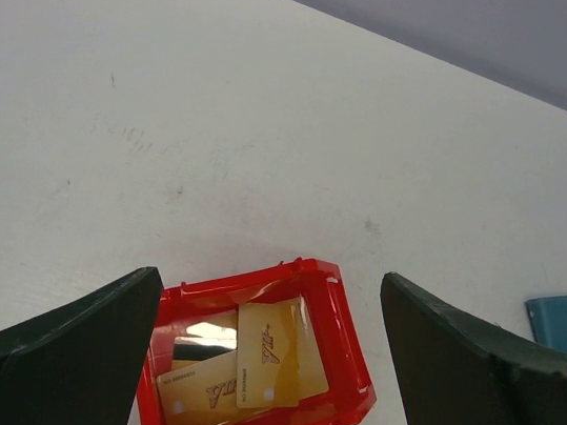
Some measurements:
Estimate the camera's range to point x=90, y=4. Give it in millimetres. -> Roughly 435mm
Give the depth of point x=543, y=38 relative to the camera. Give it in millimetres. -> Roughly 508mm
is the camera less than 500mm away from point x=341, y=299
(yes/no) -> Yes
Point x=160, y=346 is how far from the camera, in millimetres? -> Roughly 330mm
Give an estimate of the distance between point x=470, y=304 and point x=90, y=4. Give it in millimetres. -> Roughly 502mm
